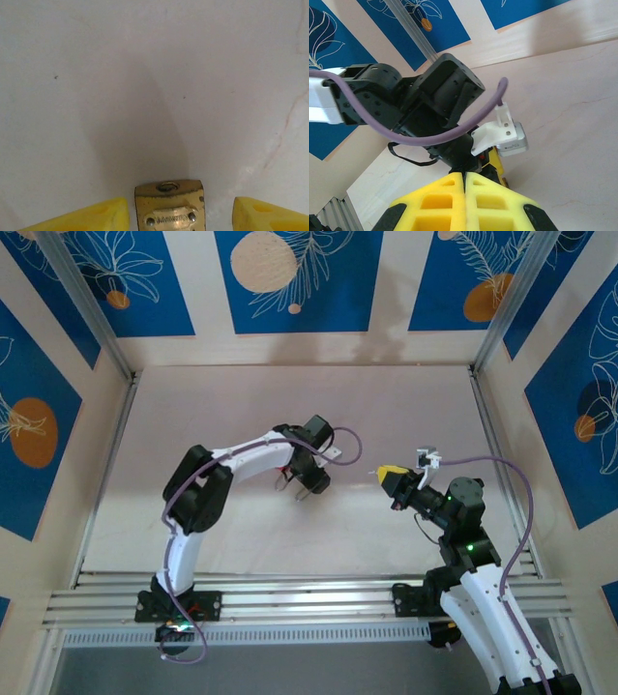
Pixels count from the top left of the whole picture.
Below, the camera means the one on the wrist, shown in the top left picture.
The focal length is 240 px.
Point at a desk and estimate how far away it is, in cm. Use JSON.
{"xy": [73, 66], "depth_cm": 9.7}
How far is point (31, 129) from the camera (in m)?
0.10
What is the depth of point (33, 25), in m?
0.09
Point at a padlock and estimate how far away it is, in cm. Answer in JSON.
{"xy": [169, 213], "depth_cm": 9.7}
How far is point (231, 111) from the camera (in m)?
0.11
